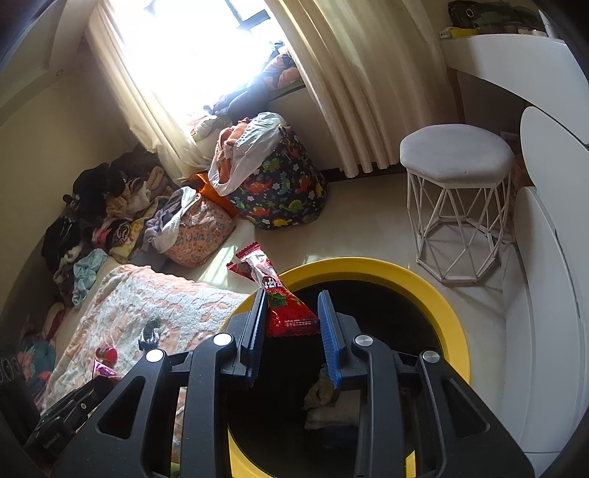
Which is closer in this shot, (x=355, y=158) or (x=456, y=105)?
(x=456, y=105)

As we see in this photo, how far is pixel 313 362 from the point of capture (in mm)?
344

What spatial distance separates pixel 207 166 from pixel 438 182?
1631mm

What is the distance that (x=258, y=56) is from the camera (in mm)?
1196

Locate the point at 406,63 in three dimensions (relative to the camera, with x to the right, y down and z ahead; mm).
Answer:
(465, -733, 619)

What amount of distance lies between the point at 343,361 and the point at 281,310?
4.8cm

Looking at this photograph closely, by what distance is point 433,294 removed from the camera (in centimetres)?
17.4

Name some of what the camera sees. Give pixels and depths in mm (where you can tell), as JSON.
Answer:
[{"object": "yellow-rimmed bin", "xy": [442, 294]}, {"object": "red wrapper", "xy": [280, 302], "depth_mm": 116}]

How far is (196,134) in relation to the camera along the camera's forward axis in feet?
4.88

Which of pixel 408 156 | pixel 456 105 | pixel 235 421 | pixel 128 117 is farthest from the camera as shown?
pixel 128 117

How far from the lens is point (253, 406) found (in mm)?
229

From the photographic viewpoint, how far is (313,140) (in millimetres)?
1206

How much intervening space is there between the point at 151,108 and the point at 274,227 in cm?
129.2

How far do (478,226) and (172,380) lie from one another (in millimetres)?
633

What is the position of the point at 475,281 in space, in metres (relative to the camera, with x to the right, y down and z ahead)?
(0.620, 0.138, 0.575)

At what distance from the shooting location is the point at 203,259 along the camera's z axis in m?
1.43

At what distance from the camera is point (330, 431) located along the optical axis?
0.26 m

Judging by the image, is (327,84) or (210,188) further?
(210,188)
